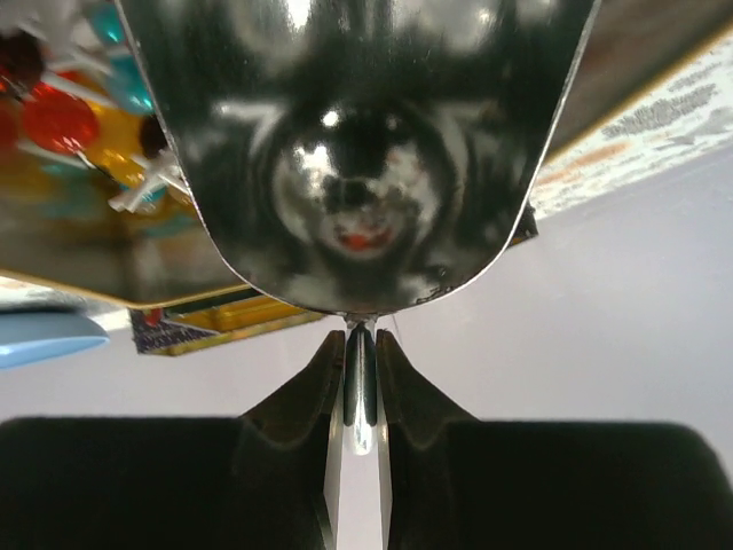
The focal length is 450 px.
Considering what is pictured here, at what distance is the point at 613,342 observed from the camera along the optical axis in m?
0.55

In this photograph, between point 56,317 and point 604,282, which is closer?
point 56,317

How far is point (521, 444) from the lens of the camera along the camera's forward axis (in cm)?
3.3

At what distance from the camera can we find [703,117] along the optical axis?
0.944 feet

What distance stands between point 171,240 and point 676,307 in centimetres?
52.5

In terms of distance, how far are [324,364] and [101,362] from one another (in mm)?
606

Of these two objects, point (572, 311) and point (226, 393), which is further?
point (226, 393)

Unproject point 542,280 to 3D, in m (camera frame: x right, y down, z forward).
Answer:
(0.244, 0.000, 0.624)

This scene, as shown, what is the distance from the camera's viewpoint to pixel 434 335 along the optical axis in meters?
0.80

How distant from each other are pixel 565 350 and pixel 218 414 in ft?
1.65

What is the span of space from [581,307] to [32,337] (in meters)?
0.58

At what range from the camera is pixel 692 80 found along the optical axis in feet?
0.71

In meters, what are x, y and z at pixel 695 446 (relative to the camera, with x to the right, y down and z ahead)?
(0.025, 0.013, 0.034)

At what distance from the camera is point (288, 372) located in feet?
2.42

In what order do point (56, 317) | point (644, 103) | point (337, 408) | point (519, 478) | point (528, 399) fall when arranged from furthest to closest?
point (528, 399)
point (56, 317)
point (644, 103)
point (337, 408)
point (519, 478)

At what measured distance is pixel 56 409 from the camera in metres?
0.56

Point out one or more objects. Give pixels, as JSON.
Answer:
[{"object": "steel scoop", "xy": [355, 150]}]

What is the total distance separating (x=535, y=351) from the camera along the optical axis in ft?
2.12
